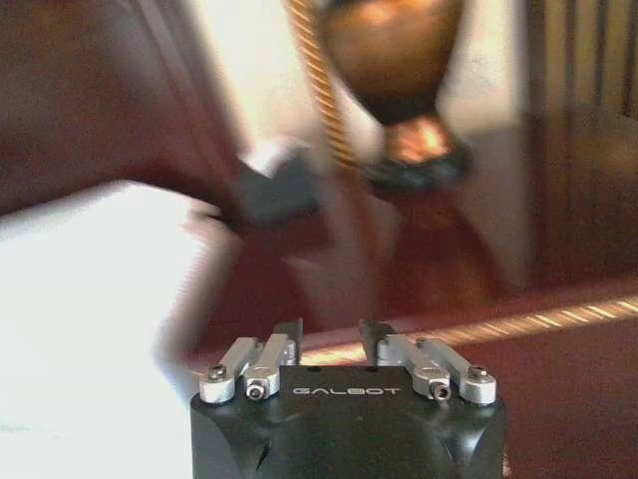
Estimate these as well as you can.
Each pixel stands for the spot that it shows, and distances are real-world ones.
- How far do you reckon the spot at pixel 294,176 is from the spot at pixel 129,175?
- 14 inches
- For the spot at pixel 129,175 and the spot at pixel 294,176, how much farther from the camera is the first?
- 5 inches
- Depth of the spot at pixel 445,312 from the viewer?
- 15 inches
